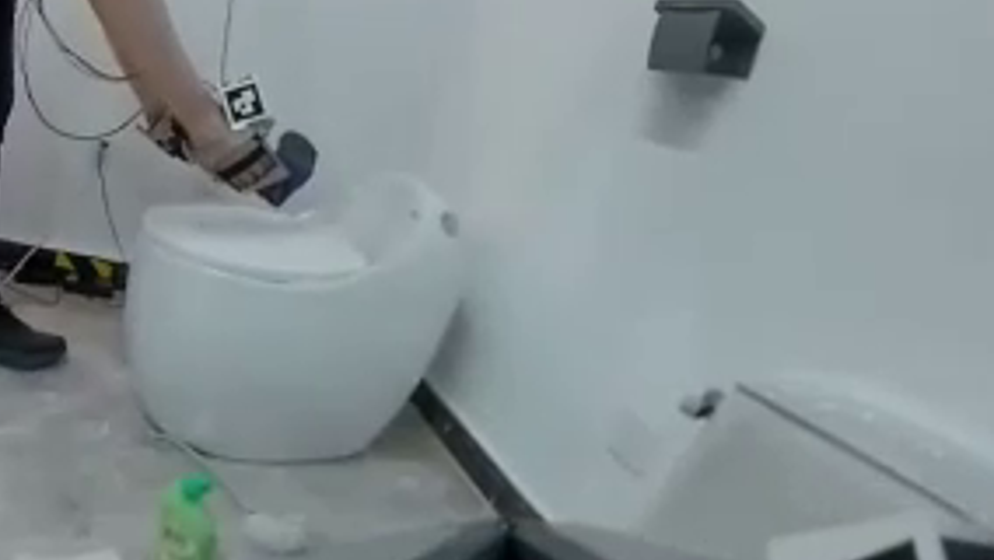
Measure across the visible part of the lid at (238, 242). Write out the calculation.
True size ≈ 40.7 cm
Opposite edges: (150, 233), (366, 255)
Size in the image = sqrt((366 - 150)^2 + (255 - 233)^2) = 217 px
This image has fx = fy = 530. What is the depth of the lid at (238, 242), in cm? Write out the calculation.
Depth = focal length * true size / size in the image = 530 * 40.7 / 217 = 99.4 cm
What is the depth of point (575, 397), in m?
1.05
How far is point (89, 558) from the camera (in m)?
0.62
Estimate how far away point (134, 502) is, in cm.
76.9
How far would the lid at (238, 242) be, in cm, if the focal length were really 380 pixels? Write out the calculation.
Depth = focal length * true size / size in the image = 380 * 40.7 / 217 = 71.3 cm
